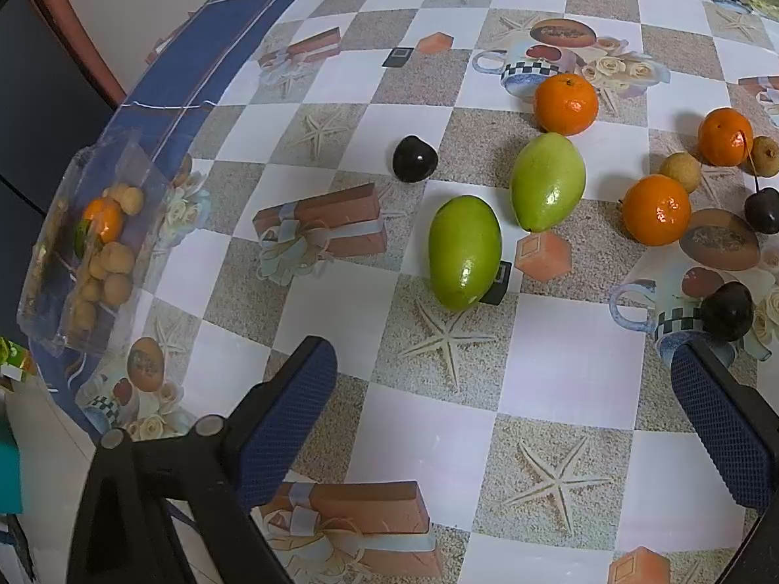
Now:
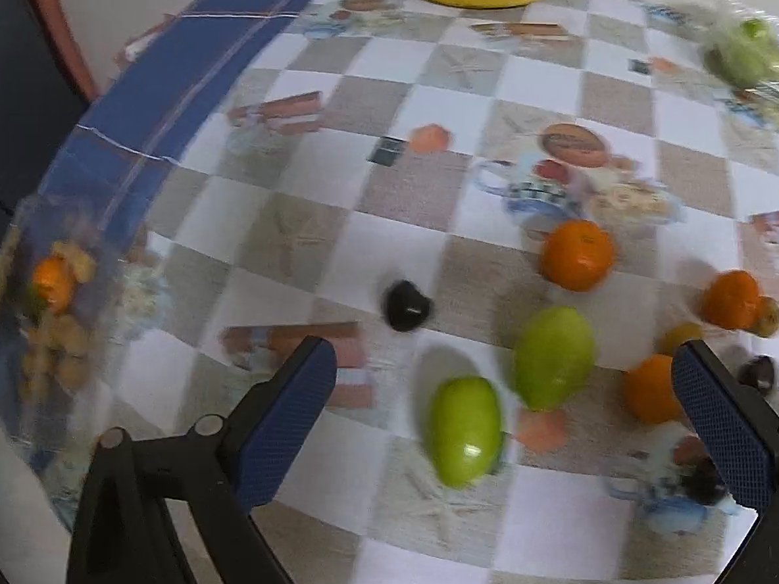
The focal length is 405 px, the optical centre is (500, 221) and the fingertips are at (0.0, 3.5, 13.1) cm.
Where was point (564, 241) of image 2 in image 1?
[549, 89]
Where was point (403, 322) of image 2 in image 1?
[411, 173]
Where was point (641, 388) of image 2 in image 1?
[637, 203]
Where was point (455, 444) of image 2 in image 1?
[449, 255]
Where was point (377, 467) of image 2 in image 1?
[387, 308]
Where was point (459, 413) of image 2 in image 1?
[454, 223]
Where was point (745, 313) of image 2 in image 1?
[740, 147]
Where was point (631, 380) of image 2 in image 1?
[628, 200]
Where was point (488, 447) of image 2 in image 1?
[483, 257]
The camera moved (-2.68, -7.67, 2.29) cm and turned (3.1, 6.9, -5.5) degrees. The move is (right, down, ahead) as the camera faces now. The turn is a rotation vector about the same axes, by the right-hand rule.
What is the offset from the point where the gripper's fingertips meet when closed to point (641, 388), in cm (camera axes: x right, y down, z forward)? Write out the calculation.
Match in image 1: (637, 203)
Lens distortion: too large to triangulate
Depth by eye ≈ 18.0 cm
Right of the camera ≈ 7.0 cm
Down from the camera ≈ 8.3 cm
Offset = (right, down, depth) - fingertips = (7.0, 8.3, 18.0) - (0.0, 3.5, 13.1) = (7.0, 4.8, 4.9) cm
If I closed now, would that point be between the fingertips? no
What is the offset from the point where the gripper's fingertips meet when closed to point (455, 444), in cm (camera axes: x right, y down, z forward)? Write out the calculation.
Match in image 1: (449, 255)
Lens distortion: too large to triangulate
Depth by eye ≈ 15.6 cm
Right of the camera ≈ -1.9 cm
Down from the camera ≈ 9.7 cm
Offset = (right, down, depth) - fingertips = (-1.9, 9.7, 15.6) - (0.0, 3.5, 13.1) = (-1.9, 6.2, 2.5) cm
If I closed now, would that point be between the fingertips? no
